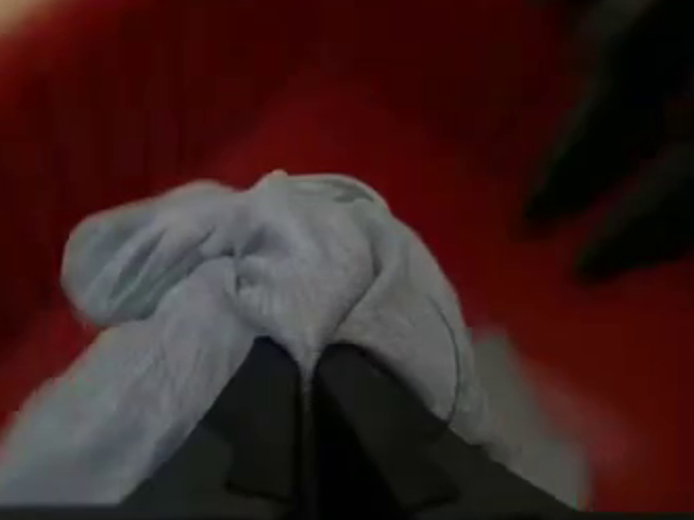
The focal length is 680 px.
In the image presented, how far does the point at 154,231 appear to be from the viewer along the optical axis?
134 millimetres

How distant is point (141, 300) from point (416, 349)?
54 mm

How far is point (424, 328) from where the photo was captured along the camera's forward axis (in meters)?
0.128

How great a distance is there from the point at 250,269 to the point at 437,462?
62 mm

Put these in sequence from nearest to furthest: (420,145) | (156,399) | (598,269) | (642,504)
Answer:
(156,399) < (598,269) < (642,504) < (420,145)

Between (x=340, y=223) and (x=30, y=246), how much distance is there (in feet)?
0.913

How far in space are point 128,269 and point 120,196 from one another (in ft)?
0.961

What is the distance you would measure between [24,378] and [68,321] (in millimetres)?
43

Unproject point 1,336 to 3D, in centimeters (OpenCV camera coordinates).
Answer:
(-19.5, 4.3, 36.1)

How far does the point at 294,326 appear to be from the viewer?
0.109 m

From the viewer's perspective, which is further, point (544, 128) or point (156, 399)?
point (544, 128)

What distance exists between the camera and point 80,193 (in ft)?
1.206

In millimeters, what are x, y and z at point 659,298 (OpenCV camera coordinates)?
(202, 25, 472)

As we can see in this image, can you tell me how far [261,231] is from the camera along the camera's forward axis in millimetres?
130

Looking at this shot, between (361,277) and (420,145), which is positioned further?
(420,145)

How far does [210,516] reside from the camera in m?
0.035

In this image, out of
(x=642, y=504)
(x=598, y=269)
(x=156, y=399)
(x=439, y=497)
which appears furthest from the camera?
(x=642, y=504)

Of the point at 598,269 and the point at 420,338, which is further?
the point at 598,269

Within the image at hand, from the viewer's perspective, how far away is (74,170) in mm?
357

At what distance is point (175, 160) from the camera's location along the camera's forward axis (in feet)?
1.437

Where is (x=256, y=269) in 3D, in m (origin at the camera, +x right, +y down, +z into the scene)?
(-0.016, 0.002, 0.120)

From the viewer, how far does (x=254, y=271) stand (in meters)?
0.120

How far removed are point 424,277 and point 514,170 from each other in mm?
373
